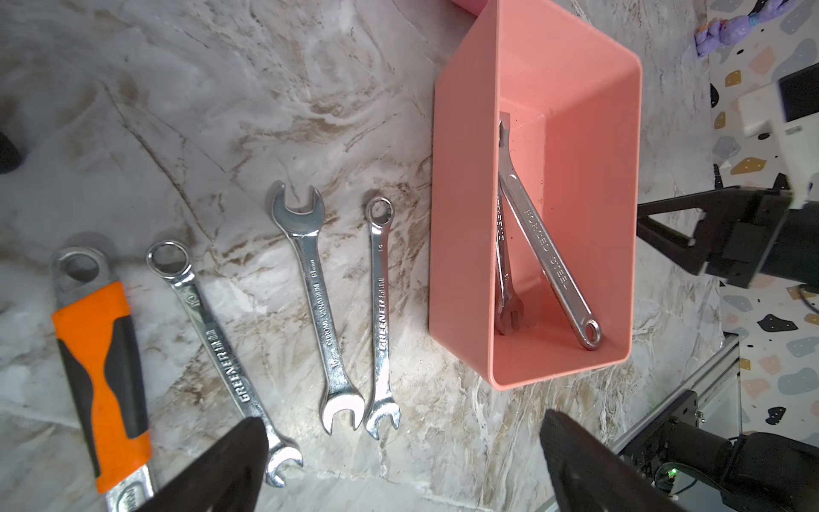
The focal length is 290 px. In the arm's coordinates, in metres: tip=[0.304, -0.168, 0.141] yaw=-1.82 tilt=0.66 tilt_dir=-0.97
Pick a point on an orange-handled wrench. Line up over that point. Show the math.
Orange-handled wrench: pixel (92, 317)
Going straight down, the gripper lands at: (325, 343)
Error right in the picture ≈ -0.118 m
Error up in the picture ≈ 0.027 m
Picture right, in the arm's axes = (cos(yaw), sin(yaw)) = (cos(-1.82), sin(-1.82)) = (-0.247, -0.969)
Picture up, in the arm's axes = (-sin(yaw), cos(yaw)) = (0.969, -0.247)
Move = error right × picture right + error up × picture up = -0.118 × (-0.247, -0.969) + 0.027 × (0.969, -0.247) = (0.055, 0.108) m
Goal = tip + move = (0.304, -0.168) + (0.055, 0.108) = (0.359, -0.060) m
Distance to move = √(0.055² + 0.108²) = 0.121 m
Lined up already (within 0.02 m)? 0.121 ≥ 0.02, so no
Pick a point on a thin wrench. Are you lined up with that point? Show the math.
Thin wrench: pixel (283, 450)
Going straight down, the gripper lands at: (325, 343)
Error right in the picture ≈ -0.027 m
Error up in the picture ≈ -0.067 m
Picture right, in the arm's axes = (cos(yaw), sin(yaw)) = (cos(-1.82), sin(-1.82)) = (-0.247, -0.969)
Picture up, in the arm's axes = (-sin(yaw), cos(yaw)) = (0.969, -0.247)
Move = error right × picture right + error up × picture up = -0.027 × (-0.247, -0.969) + (-0.067) × (0.969, -0.247) = (-0.058, 0.043) m
Goal = tip + move = (0.304, -0.168) + (-0.058, 0.043) = (0.246, -0.125) m
Distance to move = √((-0.058)² + 0.043²) = 0.072 m
Lined up (within 0.02 m)? 0.072 ≥ 0.02, so no
